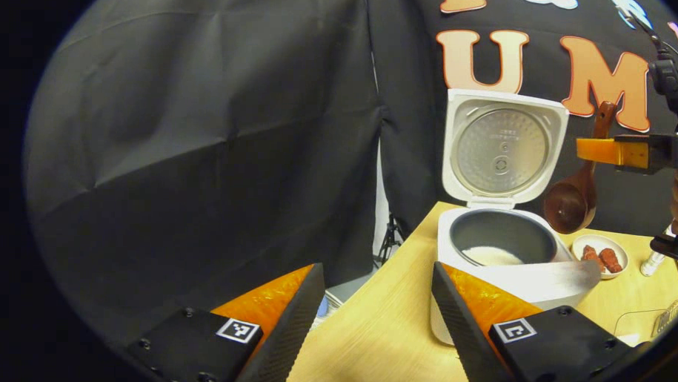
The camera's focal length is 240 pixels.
Input: Say how much deeper the open rice cooker at (495, 251) sits than the table at (384, 348). In metres, please. No need to be exact. Answer in JSON.
Output: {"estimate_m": 0.13}
Input: Which is farther out, the spot at (384, 231) or the spot at (281, 117)? Answer in JSON.
Output: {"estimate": "spot at (384, 231)"}
Input: So how far away from us is the spot at (446, 147) in this picture, in metres? No need to be exact. Answer in JSON.
Output: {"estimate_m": 0.39}
Input: Now determine: the spot at (310, 18) or the spot at (313, 245), which is farther from the camera? Answer in JSON.
Output: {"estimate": "spot at (313, 245)"}
Input: What distance separates the spot at (399, 12) from the camera, in metres? No need to be exact. Answer in JSON.
Output: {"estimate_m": 0.71}
Input: Based on this photo, what's the distance between the table at (384, 348) and the open rice cooker at (495, 251), in metres? No need to be exact. Answer in JSON.
Output: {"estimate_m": 0.33}
Input: Looking at this photo, what's the depth of the spot at (366, 322), in metres? No need to be exact. Answer in JSON.
Output: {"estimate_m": 0.35}
Input: Find the distance between the spot at (399, 12) and the spot at (366, 322). In metres, please. No need to be exact. Answer in JSON.
Output: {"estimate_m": 1.19}
